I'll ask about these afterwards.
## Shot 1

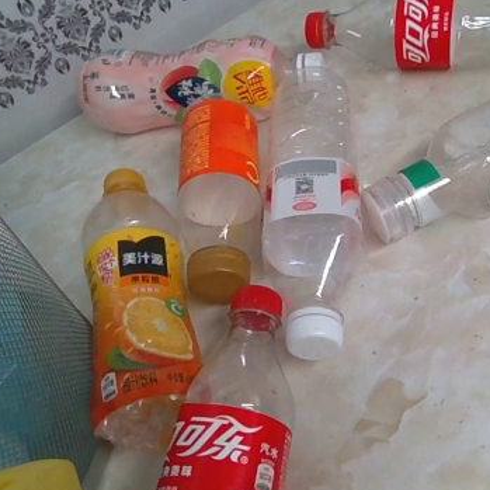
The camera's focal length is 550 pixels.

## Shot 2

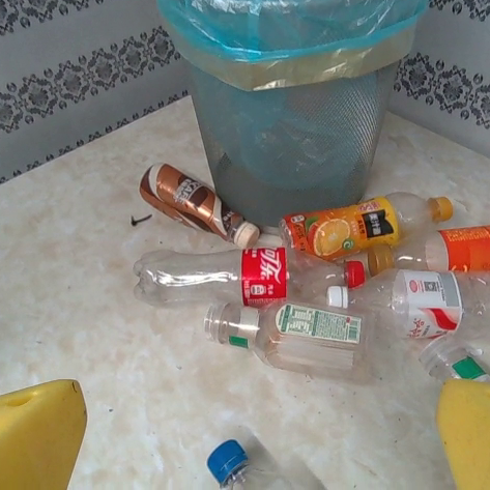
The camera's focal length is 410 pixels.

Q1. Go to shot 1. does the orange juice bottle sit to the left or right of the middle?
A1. left

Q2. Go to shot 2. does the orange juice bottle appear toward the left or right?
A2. right

